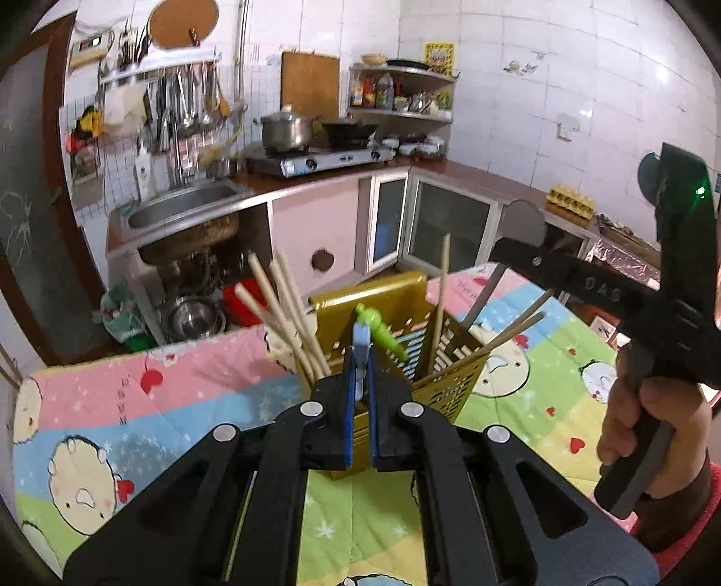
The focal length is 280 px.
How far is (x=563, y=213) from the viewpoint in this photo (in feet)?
3.644

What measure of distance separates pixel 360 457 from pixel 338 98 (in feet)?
6.283

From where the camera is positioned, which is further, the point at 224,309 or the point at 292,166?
the point at 224,309

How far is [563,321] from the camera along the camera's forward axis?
1.342 feet

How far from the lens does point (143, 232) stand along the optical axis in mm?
667

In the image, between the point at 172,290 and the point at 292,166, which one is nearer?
the point at 292,166

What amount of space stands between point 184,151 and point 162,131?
0.975ft

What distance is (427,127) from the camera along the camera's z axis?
1.811 metres

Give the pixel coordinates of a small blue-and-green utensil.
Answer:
[363,329]

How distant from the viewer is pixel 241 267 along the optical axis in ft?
4.313

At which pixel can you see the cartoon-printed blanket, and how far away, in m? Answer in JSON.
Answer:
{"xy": [134, 397], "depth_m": 0.255}

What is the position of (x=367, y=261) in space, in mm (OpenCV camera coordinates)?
(40, -148, 1616)

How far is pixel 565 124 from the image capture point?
3.780 feet

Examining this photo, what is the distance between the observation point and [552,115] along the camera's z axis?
1.189 m

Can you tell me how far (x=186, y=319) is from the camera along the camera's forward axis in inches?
40.53

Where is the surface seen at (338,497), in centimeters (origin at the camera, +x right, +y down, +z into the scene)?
(-2.2, 20.5, 21.4)

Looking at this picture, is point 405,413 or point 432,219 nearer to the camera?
point 405,413

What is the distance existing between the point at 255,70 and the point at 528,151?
1.724 meters

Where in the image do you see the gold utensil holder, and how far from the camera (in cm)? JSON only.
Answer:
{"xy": [443, 392], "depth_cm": 21.1}

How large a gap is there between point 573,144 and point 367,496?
1.967 m
